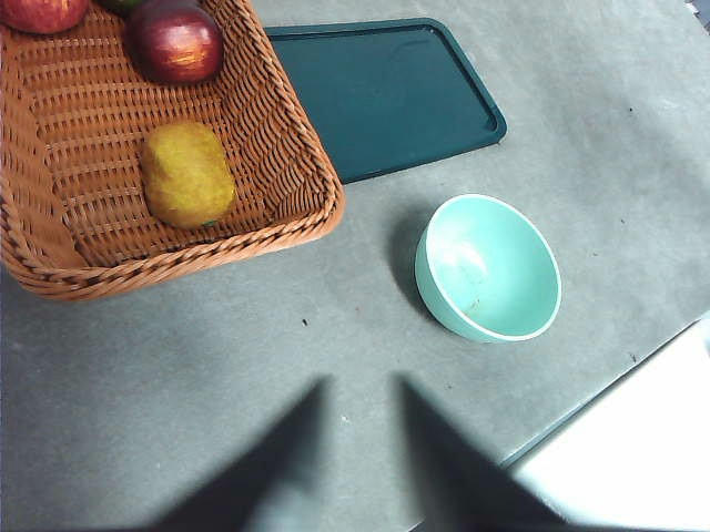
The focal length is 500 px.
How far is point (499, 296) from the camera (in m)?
0.430
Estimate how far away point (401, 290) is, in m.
0.405
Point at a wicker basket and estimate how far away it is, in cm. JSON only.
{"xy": [290, 210], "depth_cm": 35.8}
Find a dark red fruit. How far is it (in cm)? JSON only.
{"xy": [176, 41], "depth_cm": 34.0}
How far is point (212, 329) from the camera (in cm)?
33.1
